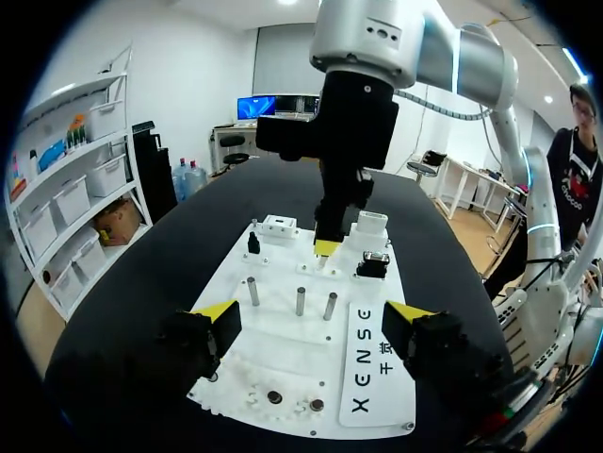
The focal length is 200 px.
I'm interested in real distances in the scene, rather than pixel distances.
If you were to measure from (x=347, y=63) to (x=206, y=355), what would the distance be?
20.6cm

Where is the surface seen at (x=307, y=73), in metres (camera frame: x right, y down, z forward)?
(-0.047, -2.471, 2.402)

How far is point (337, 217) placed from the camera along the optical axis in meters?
0.176

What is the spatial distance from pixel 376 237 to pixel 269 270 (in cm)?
16.6

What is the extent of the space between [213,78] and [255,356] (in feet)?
9.760

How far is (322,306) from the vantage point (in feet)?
0.700

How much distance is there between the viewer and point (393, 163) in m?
2.676

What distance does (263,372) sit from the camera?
0.140m

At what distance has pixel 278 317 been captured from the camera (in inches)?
7.70

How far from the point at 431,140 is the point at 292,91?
2.253 meters

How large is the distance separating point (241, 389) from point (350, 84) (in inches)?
10.10

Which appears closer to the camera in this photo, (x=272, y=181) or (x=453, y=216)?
(x=272, y=181)

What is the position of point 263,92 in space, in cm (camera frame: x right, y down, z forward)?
(-79.1, -230.2, 267.8)

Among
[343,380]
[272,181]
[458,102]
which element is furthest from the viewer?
[458,102]

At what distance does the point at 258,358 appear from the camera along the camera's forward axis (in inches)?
6.15

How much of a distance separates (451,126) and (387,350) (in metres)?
2.926

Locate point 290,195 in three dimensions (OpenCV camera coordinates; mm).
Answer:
(-49, -85, 479)

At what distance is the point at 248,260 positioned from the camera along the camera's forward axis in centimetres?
27.1

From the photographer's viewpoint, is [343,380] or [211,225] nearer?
[343,380]

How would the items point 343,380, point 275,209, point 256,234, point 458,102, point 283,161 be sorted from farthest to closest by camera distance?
point 458,102
point 283,161
point 275,209
point 256,234
point 343,380

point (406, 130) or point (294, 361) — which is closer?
point (294, 361)

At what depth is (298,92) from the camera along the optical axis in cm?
259.5

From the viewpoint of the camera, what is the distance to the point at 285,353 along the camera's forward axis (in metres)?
0.164
